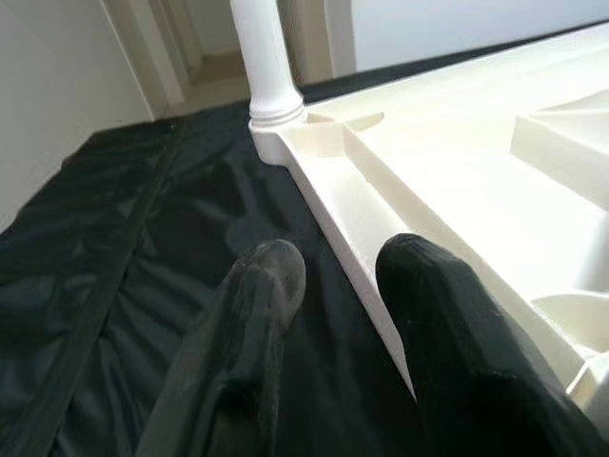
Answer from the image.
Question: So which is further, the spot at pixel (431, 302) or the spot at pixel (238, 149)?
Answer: The spot at pixel (238, 149).

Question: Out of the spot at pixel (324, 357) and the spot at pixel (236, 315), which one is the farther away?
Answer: The spot at pixel (324, 357).

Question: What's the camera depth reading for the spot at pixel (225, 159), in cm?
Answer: 36.7 centimeters.

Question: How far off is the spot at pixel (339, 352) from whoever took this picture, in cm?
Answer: 18.2 centimeters.

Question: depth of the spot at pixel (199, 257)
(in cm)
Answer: 25.8 centimeters.

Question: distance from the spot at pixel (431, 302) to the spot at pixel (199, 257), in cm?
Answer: 20.9 centimeters.

